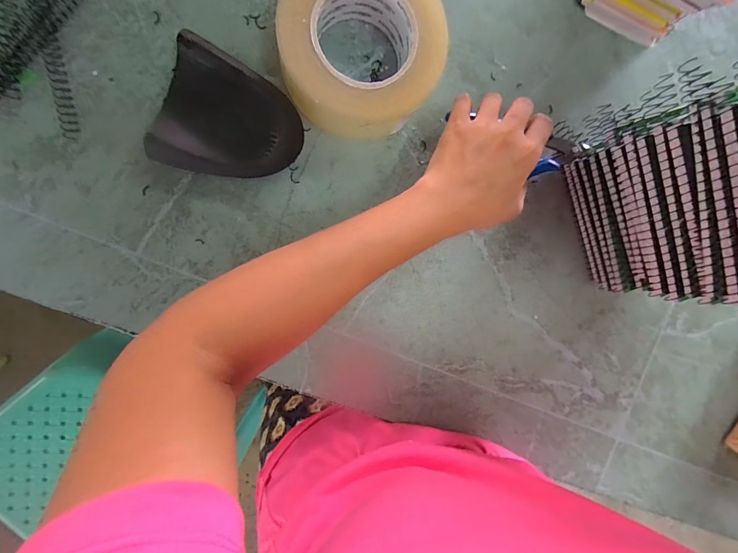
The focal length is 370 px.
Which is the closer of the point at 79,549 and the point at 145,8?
the point at 79,549

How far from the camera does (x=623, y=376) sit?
1.323 feet

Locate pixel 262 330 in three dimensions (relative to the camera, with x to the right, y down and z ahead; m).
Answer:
(-0.060, 0.031, 0.212)

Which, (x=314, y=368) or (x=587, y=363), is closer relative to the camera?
(x=314, y=368)

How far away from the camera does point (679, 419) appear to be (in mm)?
417

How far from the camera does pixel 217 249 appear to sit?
0.326 m

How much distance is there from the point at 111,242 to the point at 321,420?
0.269m

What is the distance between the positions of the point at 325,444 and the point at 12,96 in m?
0.395

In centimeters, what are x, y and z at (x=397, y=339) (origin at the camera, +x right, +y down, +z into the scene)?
(2.7, 6.0, 35.8)

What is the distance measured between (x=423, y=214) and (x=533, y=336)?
203 mm

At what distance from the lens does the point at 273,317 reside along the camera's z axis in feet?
0.712

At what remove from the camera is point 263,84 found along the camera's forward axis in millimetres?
305

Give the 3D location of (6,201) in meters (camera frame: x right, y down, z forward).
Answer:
(-0.292, -0.061, 0.301)

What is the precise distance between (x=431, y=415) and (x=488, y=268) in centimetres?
15.6

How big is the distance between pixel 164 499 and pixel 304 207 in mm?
245

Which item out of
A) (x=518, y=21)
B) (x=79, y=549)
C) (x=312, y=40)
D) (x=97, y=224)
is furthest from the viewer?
(x=518, y=21)

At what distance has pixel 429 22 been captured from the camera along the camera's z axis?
293mm

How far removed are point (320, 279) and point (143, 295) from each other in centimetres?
18.2

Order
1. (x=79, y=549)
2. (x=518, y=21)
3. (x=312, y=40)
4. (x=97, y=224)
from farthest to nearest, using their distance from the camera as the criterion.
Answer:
1. (x=518, y=21)
2. (x=97, y=224)
3. (x=312, y=40)
4. (x=79, y=549)

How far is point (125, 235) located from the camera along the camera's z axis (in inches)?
12.45

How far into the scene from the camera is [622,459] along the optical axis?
409 mm

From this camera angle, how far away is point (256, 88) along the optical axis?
30.4 cm
